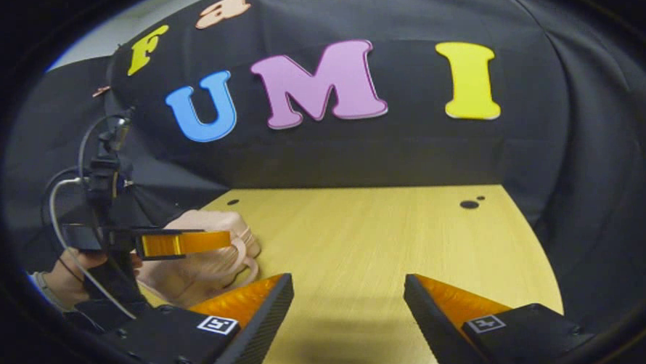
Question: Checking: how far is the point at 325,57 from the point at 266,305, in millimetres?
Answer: ~648mm

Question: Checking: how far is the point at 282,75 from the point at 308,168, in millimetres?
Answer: ~385mm

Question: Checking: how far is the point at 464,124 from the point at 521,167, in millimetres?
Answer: ~293mm

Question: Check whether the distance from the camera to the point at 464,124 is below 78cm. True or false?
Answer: True

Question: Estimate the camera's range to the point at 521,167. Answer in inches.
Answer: ~19.8in

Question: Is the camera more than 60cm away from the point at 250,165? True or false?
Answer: True

